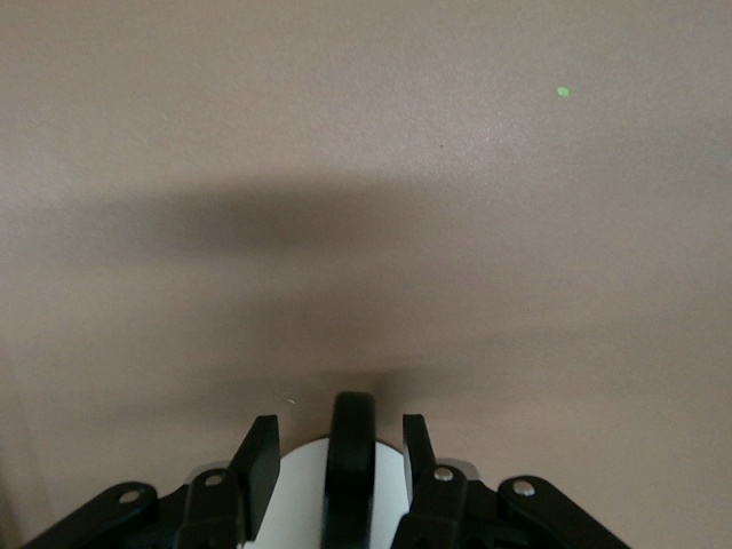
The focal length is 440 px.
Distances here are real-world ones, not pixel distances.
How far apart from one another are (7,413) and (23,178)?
0.373ft

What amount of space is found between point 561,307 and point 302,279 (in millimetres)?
117

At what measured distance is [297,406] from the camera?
0.691 ft

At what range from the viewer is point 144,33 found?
0.175 m

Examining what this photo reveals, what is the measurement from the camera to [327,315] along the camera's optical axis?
20.1 cm

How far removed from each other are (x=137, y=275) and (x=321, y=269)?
0.083 meters

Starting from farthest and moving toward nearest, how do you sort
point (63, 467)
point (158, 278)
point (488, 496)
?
point (63, 467)
point (158, 278)
point (488, 496)

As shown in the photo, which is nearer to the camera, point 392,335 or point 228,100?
point 228,100

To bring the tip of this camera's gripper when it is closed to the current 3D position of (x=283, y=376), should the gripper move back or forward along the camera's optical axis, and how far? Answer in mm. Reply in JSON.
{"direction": "forward", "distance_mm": 43}

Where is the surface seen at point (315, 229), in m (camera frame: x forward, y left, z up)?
(0.192, 0.023, 0.020)

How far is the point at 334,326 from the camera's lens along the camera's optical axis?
0.662 ft

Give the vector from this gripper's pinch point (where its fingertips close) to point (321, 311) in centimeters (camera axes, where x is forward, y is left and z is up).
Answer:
(3.6, 1.0, 4.4)

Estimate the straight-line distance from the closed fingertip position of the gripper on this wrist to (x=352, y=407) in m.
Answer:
0.015

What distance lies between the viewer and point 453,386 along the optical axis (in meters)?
0.208

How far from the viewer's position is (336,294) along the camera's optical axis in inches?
7.81

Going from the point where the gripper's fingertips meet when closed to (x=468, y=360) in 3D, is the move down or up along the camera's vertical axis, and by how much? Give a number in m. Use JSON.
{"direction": "up", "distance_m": 0.021}

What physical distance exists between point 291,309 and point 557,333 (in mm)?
122

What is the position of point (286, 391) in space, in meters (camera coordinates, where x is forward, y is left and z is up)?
(0.209, 0.039, -0.055)

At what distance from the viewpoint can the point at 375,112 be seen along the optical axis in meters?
0.181

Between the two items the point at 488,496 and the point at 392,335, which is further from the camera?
the point at 392,335

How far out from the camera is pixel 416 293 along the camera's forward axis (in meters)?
0.198

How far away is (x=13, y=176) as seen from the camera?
18.7 cm

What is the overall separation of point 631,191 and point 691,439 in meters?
0.127

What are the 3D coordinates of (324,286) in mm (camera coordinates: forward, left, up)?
(198, 20, -5)

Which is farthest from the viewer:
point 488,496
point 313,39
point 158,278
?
point 158,278
